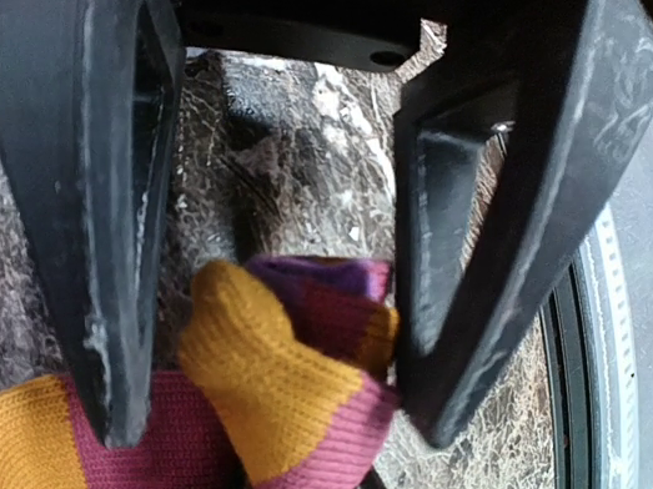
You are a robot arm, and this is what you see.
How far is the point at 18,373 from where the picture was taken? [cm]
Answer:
7.4 cm
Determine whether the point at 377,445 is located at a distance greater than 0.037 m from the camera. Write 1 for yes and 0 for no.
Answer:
1
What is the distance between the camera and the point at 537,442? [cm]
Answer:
16.7 cm
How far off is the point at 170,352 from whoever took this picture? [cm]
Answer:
9.4 cm
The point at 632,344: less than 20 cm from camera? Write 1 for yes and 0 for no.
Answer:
0
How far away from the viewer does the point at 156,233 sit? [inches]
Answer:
2.7 in
